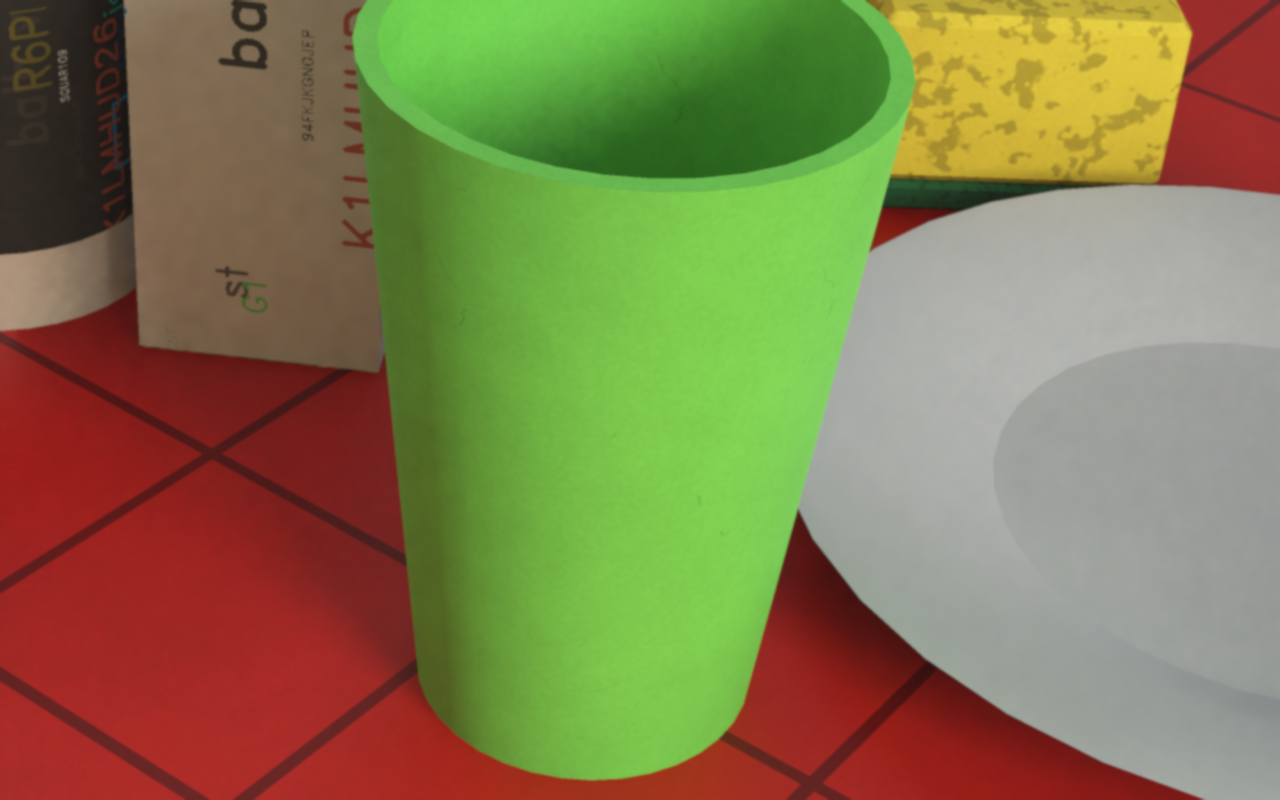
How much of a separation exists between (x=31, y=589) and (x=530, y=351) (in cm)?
11.0

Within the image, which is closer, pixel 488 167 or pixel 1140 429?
pixel 488 167

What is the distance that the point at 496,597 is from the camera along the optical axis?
0.330 m

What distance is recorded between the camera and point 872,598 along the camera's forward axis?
364mm

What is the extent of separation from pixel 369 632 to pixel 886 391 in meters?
0.096

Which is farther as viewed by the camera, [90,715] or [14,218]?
[14,218]

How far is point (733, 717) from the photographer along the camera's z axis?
360 mm

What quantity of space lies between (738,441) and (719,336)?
1.9 centimetres

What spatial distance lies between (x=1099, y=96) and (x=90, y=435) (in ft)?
0.639

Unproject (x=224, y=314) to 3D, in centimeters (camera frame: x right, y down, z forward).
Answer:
(-6.9, -1.4, 42.0)

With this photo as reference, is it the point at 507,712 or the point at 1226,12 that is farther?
the point at 1226,12

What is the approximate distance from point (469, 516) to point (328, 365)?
0.106 meters

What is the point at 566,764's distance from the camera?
1.140ft

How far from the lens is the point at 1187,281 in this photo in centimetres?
45.0

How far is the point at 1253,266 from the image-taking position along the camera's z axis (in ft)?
1.490

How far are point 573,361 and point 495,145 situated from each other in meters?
0.055

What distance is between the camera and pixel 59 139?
410mm

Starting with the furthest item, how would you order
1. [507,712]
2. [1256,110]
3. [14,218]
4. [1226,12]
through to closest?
[1226,12] → [1256,110] → [14,218] → [507,712]

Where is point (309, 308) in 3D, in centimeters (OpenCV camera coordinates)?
(-5.4, -1.5, 41.7)

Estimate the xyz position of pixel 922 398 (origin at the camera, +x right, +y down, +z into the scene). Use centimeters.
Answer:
(4.6, 0.0, 41.3)

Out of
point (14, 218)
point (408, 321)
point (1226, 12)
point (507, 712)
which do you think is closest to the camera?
point (408, 321)

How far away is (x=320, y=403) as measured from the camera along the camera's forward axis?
41.6cm

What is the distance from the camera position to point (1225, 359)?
1.446 feet
